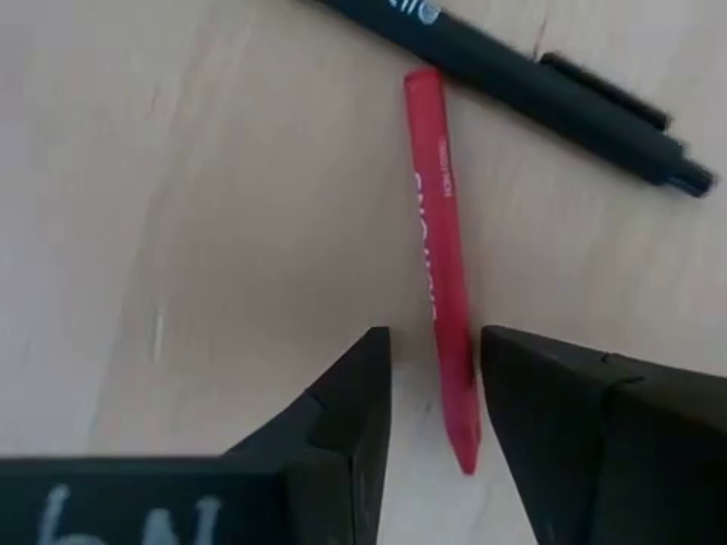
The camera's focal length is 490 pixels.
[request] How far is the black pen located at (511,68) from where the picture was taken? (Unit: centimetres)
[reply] 9.7 centimetres
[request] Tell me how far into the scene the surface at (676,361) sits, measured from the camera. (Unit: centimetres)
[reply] 11.2 centimetres
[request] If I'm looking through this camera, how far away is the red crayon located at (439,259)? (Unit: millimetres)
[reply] 101 millimetres
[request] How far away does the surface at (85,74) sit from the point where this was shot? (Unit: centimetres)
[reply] 10.3 centimetres
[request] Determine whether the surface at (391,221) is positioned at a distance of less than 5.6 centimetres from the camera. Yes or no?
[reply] no
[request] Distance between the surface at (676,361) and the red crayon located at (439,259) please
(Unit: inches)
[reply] 2.5 inches
